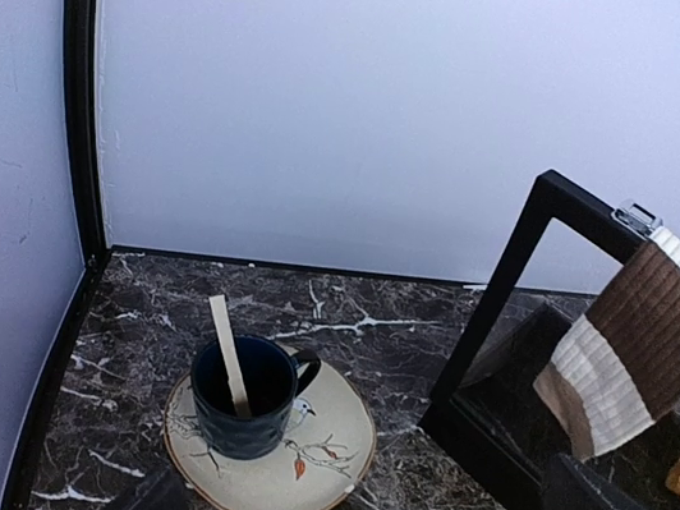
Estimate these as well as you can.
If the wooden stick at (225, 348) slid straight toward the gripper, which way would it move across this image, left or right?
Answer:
right
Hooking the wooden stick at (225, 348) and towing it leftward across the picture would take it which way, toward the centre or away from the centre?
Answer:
away from the centre
